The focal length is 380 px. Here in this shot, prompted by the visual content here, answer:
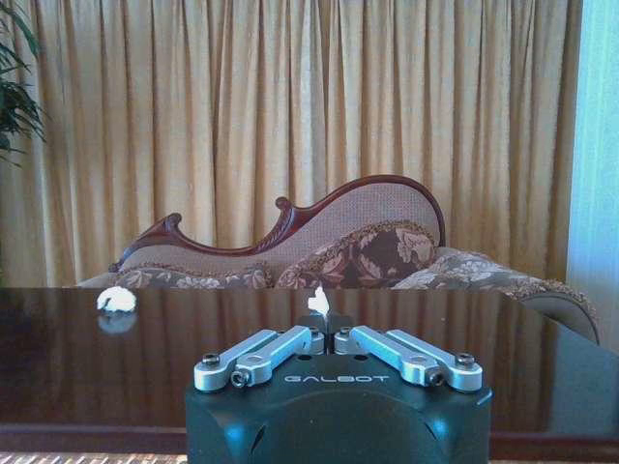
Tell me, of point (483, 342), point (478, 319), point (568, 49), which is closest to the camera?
point (483, 342)

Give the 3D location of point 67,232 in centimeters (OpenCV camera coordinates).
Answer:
(-158.0, -1.3, 249.5)

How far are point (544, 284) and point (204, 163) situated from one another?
1.965 metres

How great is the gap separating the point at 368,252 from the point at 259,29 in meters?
1.621

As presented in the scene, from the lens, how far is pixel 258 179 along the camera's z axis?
8.022 feet

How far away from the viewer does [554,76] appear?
7.670 ft

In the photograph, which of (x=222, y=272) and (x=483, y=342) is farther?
(x=222, y=272)

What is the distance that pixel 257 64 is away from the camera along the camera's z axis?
2.356 m

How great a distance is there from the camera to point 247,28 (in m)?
2.341

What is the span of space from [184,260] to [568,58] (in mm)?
2578

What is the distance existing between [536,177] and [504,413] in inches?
99.40

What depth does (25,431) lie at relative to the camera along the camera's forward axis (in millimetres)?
323

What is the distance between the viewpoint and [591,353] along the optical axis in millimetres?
445

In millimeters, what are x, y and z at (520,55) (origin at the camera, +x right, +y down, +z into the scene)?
(1351, -1122, 2347)

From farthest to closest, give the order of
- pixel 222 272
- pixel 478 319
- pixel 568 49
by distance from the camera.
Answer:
pixel 568 49 > pixel 222 272 > pixel 478 319

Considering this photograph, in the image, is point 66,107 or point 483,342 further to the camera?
point 66,107

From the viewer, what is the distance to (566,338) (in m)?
0.487

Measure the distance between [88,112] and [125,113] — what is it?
0.237 m

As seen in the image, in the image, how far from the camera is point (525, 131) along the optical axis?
2404 millimetres

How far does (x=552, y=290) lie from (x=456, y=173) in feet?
4.888

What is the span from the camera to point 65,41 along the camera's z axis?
2.349 metres

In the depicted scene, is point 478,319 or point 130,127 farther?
point 130,127

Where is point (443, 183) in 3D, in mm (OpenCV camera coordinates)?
(880, -327, 2403)
